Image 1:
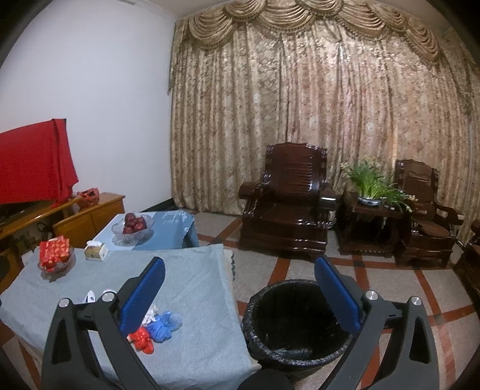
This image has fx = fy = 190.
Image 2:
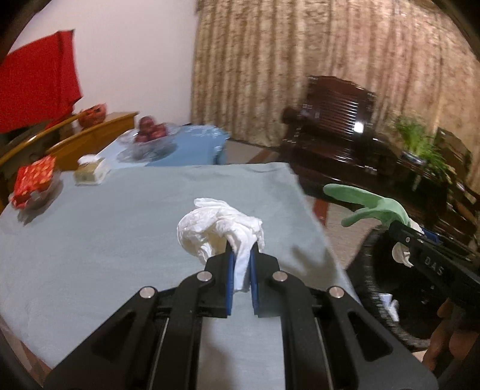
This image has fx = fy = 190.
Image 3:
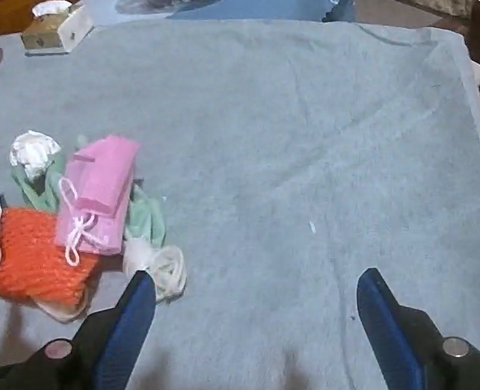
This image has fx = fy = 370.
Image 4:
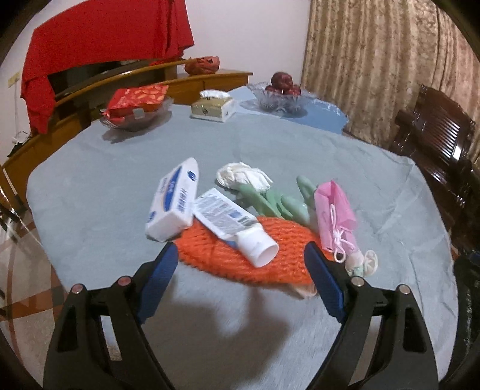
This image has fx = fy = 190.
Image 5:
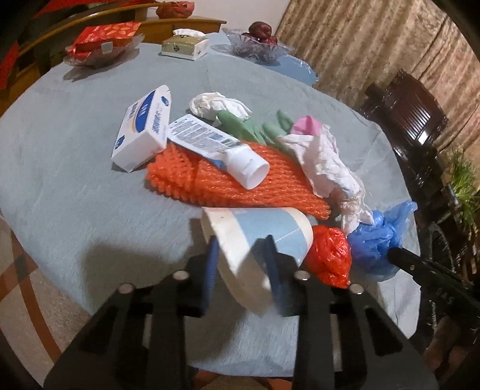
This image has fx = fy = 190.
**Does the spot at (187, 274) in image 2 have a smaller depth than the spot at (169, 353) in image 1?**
Yes

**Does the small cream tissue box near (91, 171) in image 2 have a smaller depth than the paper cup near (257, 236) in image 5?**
No

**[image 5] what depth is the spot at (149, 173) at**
Roughly 0.15 m

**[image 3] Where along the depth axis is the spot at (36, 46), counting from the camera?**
Roughly 0.56 m

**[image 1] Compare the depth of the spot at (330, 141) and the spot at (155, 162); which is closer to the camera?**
The spot at (330, 141)

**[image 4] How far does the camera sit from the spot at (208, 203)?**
Roughly 0.23 m

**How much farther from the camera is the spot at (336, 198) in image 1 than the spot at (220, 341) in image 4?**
1.18 m

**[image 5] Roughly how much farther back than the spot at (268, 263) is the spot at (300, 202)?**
Roughly 0.07 m

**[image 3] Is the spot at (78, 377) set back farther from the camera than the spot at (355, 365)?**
No

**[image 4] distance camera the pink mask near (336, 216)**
Roughly 0.17 m

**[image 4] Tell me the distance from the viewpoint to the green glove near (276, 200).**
Roughly 0.24 m

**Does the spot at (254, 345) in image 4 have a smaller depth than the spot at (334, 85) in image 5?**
Yes

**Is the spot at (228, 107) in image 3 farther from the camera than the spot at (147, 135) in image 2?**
No

